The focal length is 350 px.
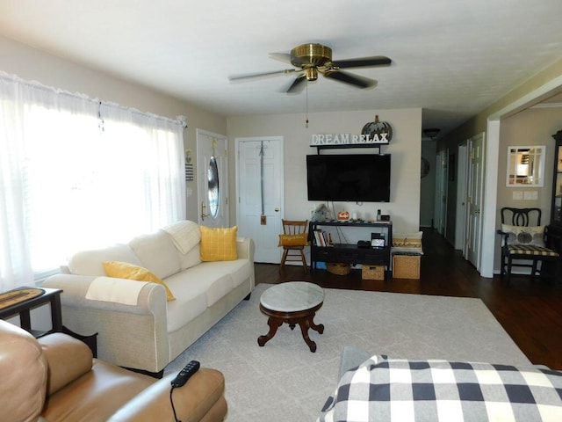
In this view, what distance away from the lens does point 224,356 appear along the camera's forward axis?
9.30ft

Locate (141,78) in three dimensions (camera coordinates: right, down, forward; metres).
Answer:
(-1.42, -1.34, 3.56)

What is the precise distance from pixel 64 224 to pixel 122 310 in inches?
43.0

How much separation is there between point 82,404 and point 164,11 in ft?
7.06

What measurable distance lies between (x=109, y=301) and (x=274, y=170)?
3.78 metres

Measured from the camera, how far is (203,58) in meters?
2.97

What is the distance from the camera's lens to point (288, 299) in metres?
3.00

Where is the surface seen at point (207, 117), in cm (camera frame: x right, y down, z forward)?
(-111, -142, 530)

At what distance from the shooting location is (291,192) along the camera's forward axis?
226 inches

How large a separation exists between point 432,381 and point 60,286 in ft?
8.37

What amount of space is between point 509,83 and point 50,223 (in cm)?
467

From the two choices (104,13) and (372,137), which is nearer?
(104,13)

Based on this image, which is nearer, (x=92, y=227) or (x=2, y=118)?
(x=2, y=118)

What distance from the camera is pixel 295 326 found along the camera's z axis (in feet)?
11.0

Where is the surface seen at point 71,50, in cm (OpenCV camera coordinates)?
(-165, -126, 277)

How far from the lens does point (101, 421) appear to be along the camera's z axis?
144 cm

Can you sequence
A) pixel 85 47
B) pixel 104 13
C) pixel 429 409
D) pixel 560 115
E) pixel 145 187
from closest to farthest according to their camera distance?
pixel 429 409 → pixel 104 13 → pixel 85 47 → pixel 145 187 → pixel 560 115

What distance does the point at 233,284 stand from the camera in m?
3.54

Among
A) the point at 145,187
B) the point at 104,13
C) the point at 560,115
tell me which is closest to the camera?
the point at 104,13

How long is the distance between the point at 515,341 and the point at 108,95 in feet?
14.4

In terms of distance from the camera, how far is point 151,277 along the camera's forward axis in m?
2.61

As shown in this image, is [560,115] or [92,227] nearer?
[92,227]

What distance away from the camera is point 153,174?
3.96 meters
